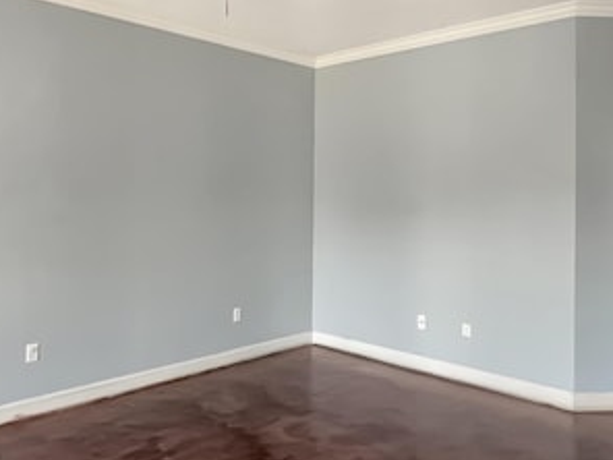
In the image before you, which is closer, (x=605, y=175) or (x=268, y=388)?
(x=605, y=175)

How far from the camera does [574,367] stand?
4014 mm

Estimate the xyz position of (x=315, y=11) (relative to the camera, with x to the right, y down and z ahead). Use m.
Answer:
(0.07, -1.59, 4.11)

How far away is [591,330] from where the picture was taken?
398 centimetres

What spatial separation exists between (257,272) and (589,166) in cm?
281

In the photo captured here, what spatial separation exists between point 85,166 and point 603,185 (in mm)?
3510

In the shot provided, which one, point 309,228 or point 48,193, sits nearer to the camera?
point 48,193

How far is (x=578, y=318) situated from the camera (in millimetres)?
3978

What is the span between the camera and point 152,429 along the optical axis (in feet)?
12.6

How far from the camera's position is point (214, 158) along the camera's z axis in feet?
15.9

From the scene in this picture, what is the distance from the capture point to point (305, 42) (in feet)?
16.4

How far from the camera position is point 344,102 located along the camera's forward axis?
5.35 meters

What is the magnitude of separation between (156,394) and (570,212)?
10.3 ft

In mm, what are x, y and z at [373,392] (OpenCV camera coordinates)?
(502, 1131, 4451)

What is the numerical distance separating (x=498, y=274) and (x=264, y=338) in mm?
2121

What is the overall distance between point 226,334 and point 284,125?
6.11 ft

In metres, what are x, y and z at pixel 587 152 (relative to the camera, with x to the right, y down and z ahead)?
(1.92, -0.54, 3.88)

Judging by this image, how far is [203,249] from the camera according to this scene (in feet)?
15.9

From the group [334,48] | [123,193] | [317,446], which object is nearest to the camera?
[317,446]

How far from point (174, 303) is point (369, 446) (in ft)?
6.25

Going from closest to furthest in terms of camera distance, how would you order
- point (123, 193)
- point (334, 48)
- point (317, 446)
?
point (317, 446), point (123, 193), point (334, 48)

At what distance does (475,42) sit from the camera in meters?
4.34

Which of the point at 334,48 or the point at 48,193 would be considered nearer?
the point at 48,193
